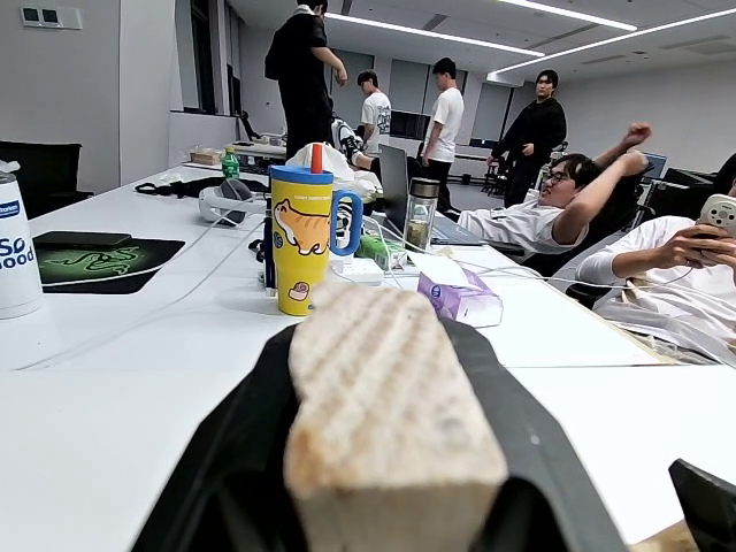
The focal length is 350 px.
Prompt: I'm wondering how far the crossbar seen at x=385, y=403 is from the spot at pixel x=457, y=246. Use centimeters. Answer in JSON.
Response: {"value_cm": 96.4}

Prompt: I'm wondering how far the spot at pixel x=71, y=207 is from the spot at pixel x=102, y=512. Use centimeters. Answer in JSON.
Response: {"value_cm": 97.1}

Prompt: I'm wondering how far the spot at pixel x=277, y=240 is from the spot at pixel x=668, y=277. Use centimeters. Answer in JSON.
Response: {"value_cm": 110.2}

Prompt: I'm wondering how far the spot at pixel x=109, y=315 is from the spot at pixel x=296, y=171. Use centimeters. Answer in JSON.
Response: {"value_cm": 32.3}

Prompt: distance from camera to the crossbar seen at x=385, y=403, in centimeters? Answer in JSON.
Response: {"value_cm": 6.2}

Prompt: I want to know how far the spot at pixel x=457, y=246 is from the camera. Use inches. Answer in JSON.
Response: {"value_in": 38.7}

